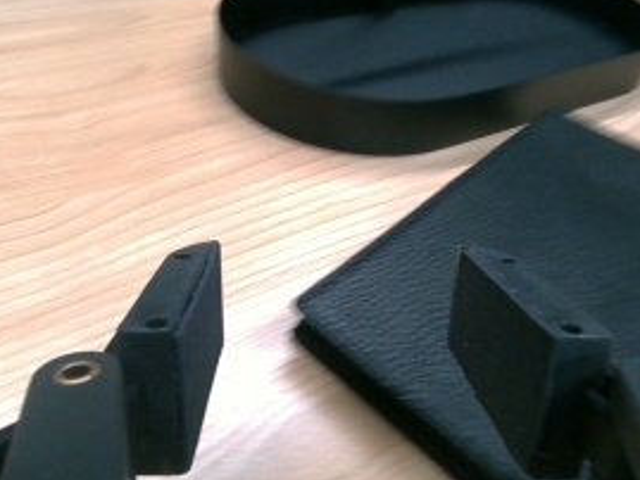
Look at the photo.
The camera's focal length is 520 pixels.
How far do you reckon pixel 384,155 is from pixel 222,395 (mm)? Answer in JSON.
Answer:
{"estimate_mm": 140}
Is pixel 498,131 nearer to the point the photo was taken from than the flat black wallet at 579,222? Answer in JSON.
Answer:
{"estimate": false}
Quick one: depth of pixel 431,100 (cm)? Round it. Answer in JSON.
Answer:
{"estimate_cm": 23}
